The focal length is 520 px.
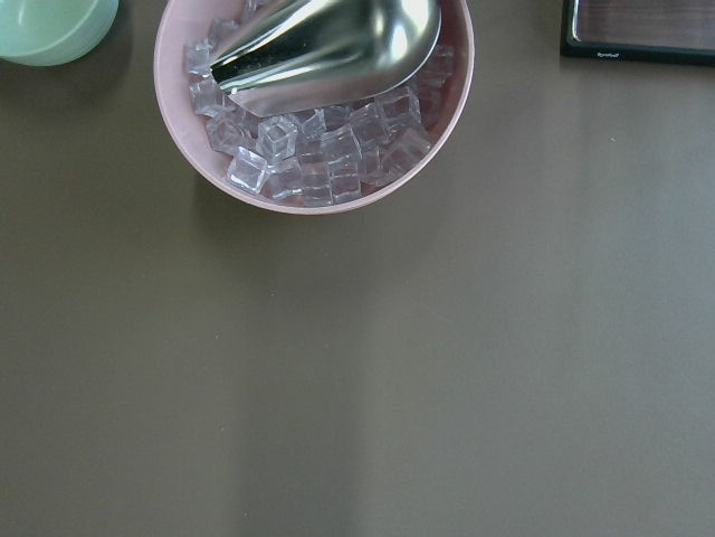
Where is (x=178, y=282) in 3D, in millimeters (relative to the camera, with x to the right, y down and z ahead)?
(-143, 12, 410)

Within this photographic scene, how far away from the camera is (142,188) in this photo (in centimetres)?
42.0

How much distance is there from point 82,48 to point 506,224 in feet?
1.186

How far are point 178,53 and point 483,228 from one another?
24.9 centimetres

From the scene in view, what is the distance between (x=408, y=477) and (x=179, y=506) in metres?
0.176

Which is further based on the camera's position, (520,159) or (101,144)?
(101,144)

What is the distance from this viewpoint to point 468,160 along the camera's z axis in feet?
1.319

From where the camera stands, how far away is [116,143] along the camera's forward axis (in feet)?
1.396

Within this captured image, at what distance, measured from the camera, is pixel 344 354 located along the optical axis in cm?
39.5

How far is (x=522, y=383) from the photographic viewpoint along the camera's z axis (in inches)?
15.05

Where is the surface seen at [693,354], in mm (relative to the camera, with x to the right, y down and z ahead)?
(243, 63, 375)

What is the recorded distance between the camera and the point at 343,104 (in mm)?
347

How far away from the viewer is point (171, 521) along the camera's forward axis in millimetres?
392

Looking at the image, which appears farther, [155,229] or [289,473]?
[155,229]

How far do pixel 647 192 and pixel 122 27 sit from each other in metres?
0.445

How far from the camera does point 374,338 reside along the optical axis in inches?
15.51

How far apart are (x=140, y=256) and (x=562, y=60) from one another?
0.368 metres

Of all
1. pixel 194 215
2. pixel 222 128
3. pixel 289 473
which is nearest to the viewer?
pixel 222 128

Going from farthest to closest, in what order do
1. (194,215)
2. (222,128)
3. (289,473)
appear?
(194,215)
(289,473)
(222,128)

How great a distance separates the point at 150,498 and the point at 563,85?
1.479ft

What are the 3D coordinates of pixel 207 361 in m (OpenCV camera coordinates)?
(-0.118, 0.074, 0.402)

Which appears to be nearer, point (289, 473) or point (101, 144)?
point (289, 473)

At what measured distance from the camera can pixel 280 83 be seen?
33.5 cm
